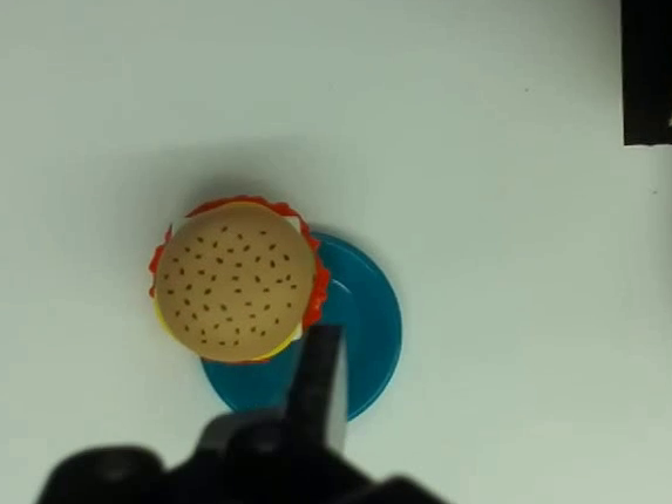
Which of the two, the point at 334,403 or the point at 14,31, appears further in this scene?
the point at 14,31

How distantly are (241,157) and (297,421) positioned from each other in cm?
32.0

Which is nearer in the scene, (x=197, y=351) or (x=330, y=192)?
(x=197, y=351)

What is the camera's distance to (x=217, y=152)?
0.432m

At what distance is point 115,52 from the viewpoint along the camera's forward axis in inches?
16.90

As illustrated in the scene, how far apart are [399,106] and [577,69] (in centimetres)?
9.6

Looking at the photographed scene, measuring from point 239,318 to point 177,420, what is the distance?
0.101m

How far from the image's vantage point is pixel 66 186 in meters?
0.430

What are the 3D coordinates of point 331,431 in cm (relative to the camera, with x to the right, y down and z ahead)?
(-0.1, 2.7, 12.9)

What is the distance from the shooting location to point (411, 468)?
441 millimetres

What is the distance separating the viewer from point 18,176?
1.406 feet

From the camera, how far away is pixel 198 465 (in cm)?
12.1

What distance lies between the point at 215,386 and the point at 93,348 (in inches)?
2.46

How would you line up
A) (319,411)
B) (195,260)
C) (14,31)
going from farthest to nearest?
(14,31)
(195,260)
(319,411)

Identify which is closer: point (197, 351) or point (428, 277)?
point (197, 351)

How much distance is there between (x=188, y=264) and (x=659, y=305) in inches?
9.73

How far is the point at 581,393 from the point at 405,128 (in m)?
0.166

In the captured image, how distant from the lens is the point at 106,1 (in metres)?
0.429

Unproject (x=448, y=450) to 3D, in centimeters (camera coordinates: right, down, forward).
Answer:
(5.8, 10.3, 44.1)

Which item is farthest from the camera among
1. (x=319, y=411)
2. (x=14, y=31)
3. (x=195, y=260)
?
(x=14, y=31)

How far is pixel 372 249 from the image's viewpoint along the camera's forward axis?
43.7 centimetres

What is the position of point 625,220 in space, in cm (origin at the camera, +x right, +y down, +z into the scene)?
(15.3, -1.6, 44.3)

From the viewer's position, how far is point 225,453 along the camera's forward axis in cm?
11.6
